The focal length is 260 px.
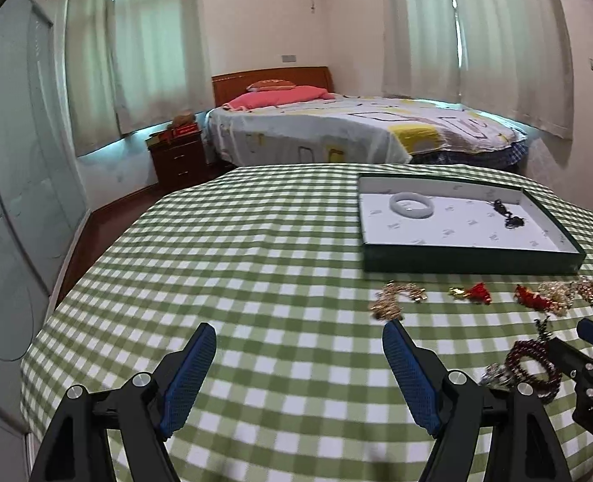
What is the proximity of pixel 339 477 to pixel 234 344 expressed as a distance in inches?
5.32

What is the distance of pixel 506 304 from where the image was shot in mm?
193

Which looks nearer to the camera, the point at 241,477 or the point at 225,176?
the point at 241,477

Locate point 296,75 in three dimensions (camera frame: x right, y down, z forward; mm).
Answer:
(-10, -1800, 2417)

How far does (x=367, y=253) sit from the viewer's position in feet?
0.810

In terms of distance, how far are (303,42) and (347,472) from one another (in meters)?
3.254

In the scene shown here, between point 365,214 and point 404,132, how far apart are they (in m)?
0.429

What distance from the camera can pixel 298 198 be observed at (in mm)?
432

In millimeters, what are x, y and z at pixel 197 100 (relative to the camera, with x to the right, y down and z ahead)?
(-896, -1287, 2006)

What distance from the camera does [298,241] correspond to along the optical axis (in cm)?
32.2

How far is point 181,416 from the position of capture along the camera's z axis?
0.209ft

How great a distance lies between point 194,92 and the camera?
1962 mm

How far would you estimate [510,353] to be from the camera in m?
0.146

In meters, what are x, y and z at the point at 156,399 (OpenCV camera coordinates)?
(-0.044, 0.048, 0.061)

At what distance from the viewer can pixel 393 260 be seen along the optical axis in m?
0.247

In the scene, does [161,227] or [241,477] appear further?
[161,227]

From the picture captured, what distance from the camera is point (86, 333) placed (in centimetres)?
21.5

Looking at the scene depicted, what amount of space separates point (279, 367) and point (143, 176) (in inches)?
99.08

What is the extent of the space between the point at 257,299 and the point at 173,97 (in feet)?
7.843

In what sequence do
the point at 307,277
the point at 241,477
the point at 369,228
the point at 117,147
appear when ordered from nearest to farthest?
the point at 241,477 < the point at 307,277 < the point at 369,228 < the point at 117,147

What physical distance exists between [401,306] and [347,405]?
106 mm

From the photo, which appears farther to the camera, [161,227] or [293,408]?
[161,227]

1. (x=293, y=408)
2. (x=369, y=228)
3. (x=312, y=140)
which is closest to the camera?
(x=293, y=408)
